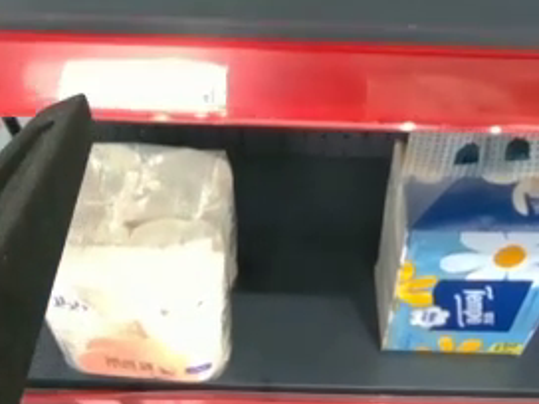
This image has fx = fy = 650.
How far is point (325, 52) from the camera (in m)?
0.285
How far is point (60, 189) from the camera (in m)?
0.111
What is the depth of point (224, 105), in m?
0.295
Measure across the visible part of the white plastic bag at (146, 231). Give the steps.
True size ≈ 21.1 cm
Edge pixels: (135, 376), (154, 145)
Size in pixels = √((154 − 135)² + (376 − 145)²) = 232 px
